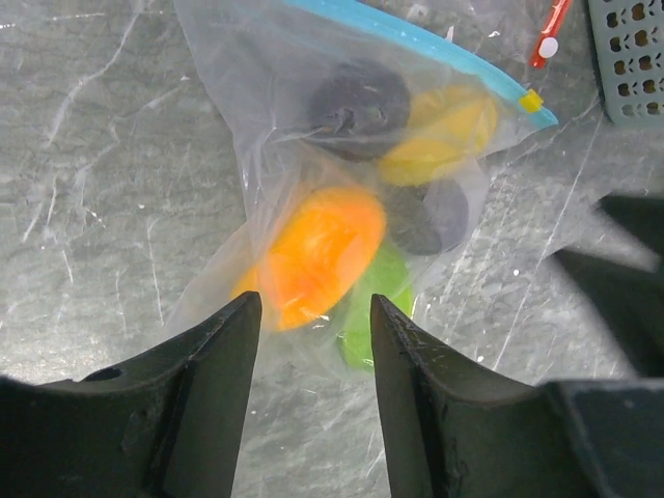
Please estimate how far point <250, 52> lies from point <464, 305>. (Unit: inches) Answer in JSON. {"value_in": 11.2}
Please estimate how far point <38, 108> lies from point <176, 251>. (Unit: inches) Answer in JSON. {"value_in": 4.3}
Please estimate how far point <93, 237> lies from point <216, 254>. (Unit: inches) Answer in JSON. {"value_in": 2.9}
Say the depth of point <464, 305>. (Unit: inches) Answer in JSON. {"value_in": 15.3}
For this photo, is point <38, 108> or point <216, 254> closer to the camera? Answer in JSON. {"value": "point <38, 108>"}
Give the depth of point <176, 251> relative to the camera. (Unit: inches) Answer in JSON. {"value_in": 10.5}
